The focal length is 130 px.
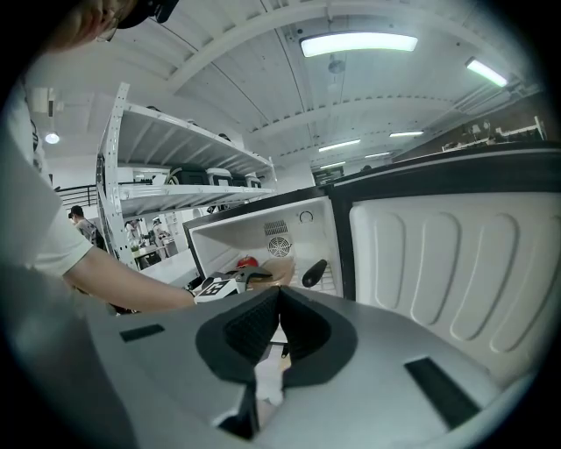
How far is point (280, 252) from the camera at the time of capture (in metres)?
0.499

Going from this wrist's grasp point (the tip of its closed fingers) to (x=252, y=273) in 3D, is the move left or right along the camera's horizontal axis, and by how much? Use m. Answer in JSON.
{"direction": "left", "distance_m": 0.059}

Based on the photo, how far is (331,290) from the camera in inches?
12.19

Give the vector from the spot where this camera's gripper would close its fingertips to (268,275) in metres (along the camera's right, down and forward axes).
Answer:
(-0.024, 0.094, 0.243)

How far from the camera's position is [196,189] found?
665 millimetres

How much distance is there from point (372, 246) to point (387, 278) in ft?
0.166

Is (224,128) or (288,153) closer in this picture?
(224,128)

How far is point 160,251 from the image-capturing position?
361.9 centimetres

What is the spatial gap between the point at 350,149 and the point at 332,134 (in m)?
1.330

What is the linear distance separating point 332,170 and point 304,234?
196.24 inches

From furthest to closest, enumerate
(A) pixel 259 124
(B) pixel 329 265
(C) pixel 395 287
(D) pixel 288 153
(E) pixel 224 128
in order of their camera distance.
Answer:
(D) pixel 288 153 > (A) pixel 259 124 > (E) pixel 224 128 > (B) pixel 329 265 > (C) pixel 395 287

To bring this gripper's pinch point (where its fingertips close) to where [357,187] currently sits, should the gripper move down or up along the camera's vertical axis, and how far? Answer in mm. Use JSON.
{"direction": "up", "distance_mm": 99}

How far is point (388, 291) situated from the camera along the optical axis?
5.64 inches

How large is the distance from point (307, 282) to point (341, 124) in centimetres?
381.0

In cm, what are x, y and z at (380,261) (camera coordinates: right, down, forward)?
(13.6, 5.3, 14.9)

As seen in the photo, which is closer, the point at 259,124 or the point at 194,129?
the point at 194,129

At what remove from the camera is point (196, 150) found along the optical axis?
36.62 inches

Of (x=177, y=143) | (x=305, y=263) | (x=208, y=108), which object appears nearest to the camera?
(x=305, y=263)

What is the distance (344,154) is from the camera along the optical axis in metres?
4.284

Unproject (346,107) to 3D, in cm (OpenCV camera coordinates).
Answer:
(132.5, -228.4, 195.9)

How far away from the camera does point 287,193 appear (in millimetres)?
257

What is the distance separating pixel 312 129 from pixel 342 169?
7.626 ft

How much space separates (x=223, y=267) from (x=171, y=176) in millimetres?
768

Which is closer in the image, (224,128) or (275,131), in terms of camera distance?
(224,128)

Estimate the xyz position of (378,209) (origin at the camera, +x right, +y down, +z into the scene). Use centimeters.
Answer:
(11.8, -1.6, 13.7)

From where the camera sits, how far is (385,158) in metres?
4.058

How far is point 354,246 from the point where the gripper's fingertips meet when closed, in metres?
0.133
